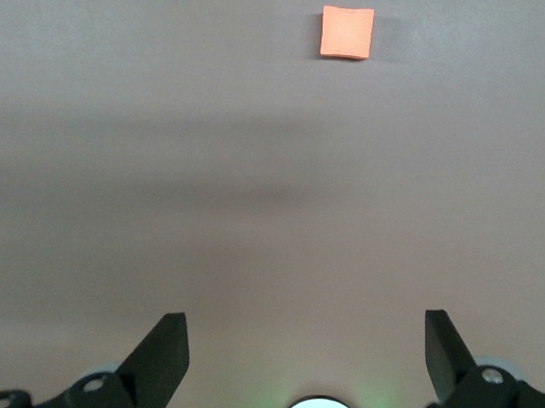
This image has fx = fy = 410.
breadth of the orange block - 0.06 m.
